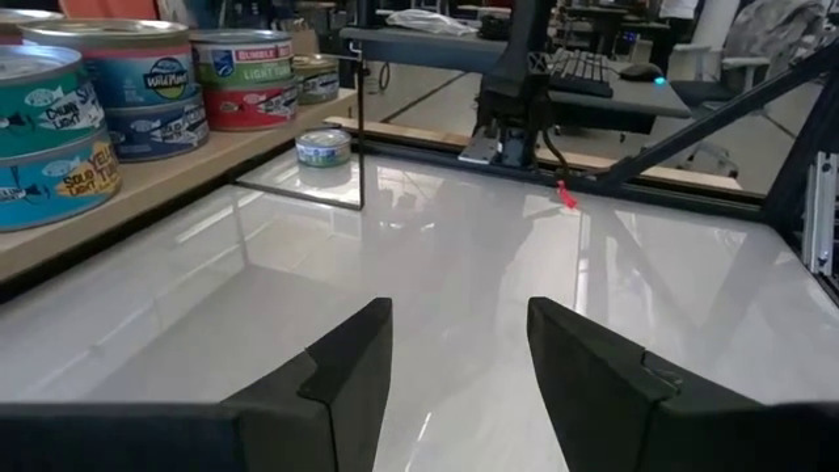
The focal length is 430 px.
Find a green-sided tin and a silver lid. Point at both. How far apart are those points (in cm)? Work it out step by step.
Green-sided tin: pixel (243, 57), depth ≈ 30.3 cm
Silver lid: pixel (207, 37), depth ≈ 29.7 cm
Difference in the image plane ≈ 2.5 cm
Depth difference = 30.3 − 29.7 = 0.6 cm
Distance = √(difference in the image plane² + depth difference²) = √(2.5² + 0.6²) = 2.6 cm
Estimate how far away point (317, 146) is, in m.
0.65
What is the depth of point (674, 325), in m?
0.39
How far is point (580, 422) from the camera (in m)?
0.08
